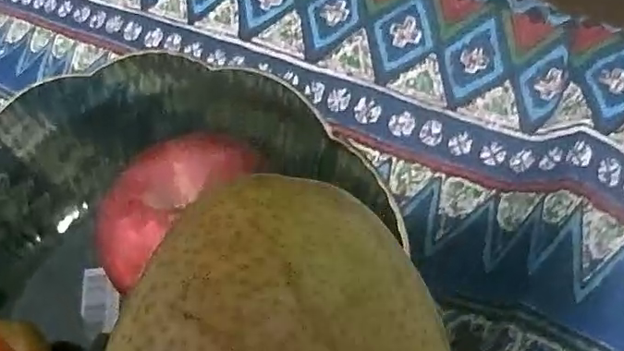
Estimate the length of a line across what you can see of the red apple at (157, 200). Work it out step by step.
Actual size ≈ 6.2 cm
Endpoints: (98, 255), (228, 136)
Size in pixels = √((228 - 98)² + (255 - 136)²) = 176 px
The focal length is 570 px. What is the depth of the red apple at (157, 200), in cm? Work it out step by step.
Depth = focal length × actual size / size in pixels = 570 × 6.2 / 176 = 20.1 cm
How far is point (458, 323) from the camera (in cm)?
19.5
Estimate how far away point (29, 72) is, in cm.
31.5
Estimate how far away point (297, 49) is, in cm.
26.8
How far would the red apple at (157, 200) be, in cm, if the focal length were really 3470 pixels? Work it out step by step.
Depth = focal length × actual size / size in pixels = 3470 × 6.2 / 176 = 122.2 cm
